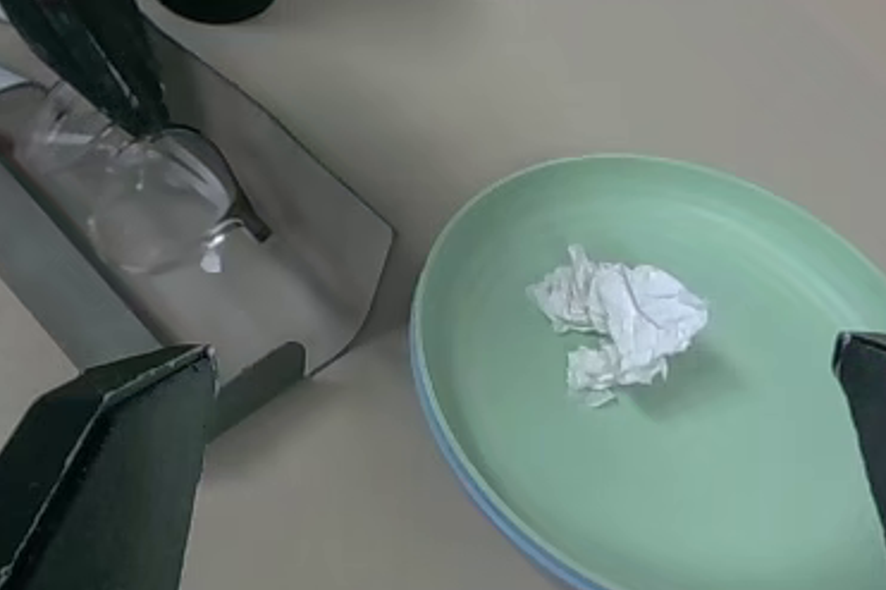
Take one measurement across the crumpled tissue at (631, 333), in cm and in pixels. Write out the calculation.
Physical size ≈ 4.3 cm
Opposite edges: (602, 264), (651, 380)
Size in pixels = sqrt((651 - 602)^2 + (380 - 264)^2) = 126 px
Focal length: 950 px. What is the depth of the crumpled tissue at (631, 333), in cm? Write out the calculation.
Depth = focal length * physical size / size in pixels = 950 * 4.3 / 126 = 32.4 cm
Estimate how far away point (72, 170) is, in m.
0.320
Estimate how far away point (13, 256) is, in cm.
29.9
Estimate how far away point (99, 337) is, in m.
0.283
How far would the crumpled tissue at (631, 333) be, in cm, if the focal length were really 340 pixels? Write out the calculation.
Depth = focal length * physical size / size in pixels = 340 * 4.3 / 126 = 11.6 cm
